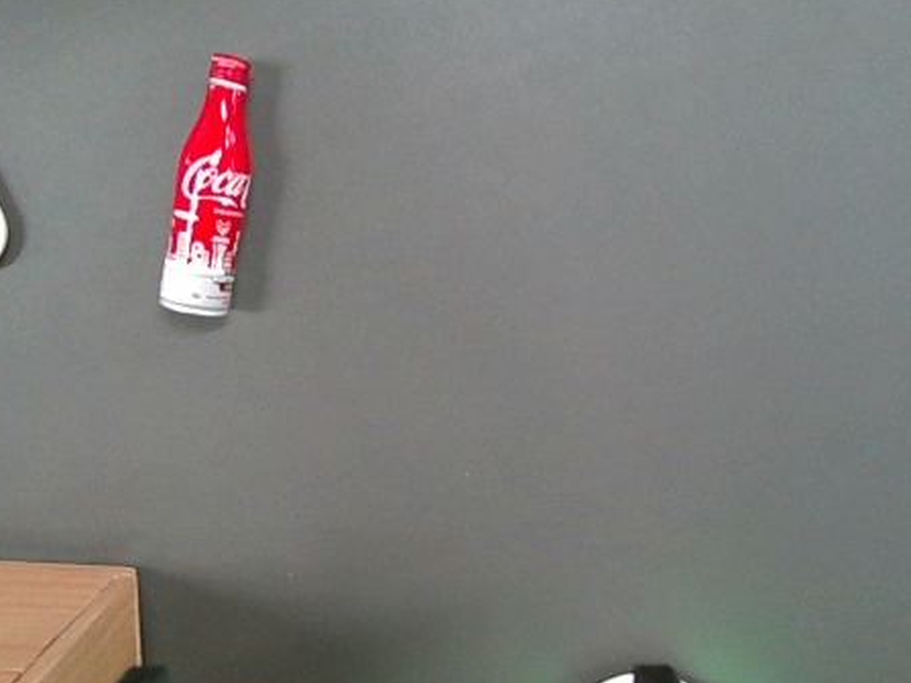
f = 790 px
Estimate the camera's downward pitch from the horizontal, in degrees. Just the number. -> 81
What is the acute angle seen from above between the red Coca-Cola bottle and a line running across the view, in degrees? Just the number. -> 77
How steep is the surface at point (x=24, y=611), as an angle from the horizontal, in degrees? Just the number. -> 88
